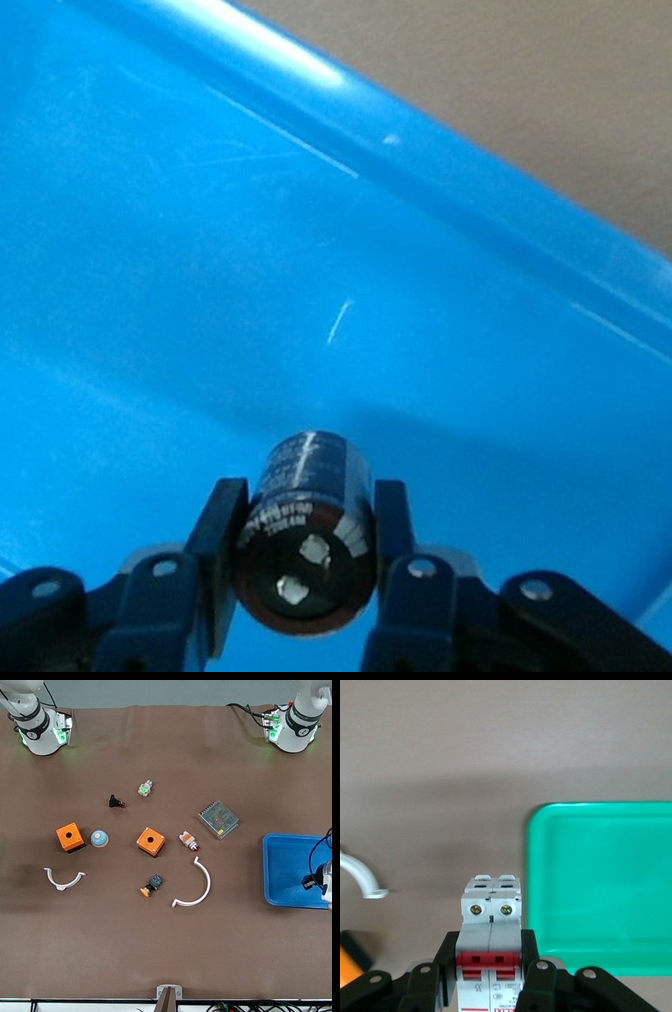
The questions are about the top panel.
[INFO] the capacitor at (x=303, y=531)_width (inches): 1
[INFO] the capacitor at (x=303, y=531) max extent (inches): 2
